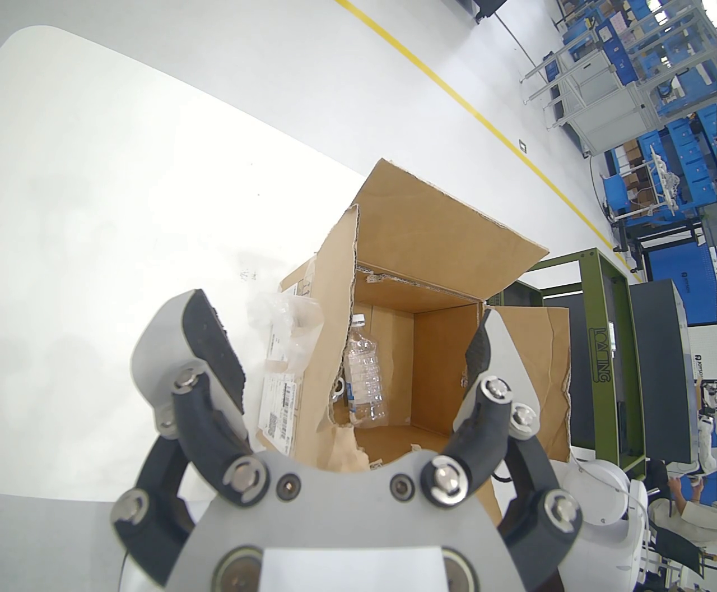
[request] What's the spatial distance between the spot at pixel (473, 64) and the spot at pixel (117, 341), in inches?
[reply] 128.0 in
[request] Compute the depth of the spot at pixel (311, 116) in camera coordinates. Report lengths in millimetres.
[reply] 1285 mm
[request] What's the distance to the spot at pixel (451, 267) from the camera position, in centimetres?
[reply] 35.9 cm
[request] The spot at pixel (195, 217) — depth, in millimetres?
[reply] 388 mm
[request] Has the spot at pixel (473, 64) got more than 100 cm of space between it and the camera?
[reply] yes
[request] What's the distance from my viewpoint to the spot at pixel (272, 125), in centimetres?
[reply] 117.2 cm
